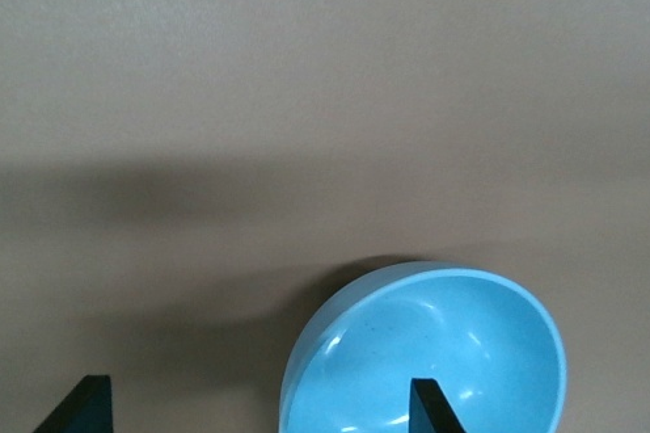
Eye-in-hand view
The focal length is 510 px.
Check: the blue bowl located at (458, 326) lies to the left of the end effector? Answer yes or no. No.
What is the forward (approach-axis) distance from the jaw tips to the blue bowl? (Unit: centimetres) Estimated 8.7 centimeters.
